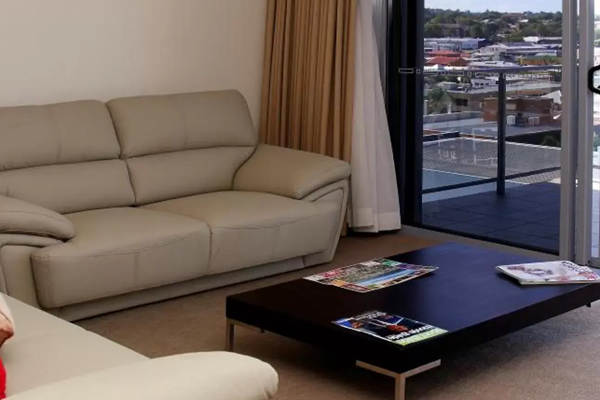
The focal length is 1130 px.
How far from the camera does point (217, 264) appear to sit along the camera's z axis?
516 cm

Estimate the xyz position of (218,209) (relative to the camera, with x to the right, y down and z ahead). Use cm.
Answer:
(-38, 5, 533)

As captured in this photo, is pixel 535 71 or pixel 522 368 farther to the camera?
pixel 535 71

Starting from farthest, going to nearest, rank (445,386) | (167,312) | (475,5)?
(475,5), (167,312), (445,386)

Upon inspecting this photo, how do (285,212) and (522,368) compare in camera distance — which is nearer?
(522,368)

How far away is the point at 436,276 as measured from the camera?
4.49 meters

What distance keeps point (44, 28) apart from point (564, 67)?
8.54 ft

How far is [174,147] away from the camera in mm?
5836

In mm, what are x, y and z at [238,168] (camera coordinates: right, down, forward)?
(-326, -165, 6021)

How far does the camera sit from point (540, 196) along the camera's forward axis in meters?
5.87

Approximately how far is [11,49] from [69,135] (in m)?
0.59

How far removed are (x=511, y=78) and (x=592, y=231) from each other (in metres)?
0.96

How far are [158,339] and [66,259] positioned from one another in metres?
0.50

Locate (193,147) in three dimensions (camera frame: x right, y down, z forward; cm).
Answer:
(-56, -27, 593)

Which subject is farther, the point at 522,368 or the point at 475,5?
the point at 475,5

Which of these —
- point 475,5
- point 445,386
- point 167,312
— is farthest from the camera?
point 475,5

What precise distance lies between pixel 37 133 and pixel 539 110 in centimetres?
252

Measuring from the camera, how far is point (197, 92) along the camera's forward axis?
20.5 ft

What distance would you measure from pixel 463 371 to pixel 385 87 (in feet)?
8.75

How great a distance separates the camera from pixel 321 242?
559 cm

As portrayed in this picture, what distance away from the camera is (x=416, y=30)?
6456 millimetres

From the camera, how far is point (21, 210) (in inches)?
182

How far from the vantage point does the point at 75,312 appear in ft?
16.0
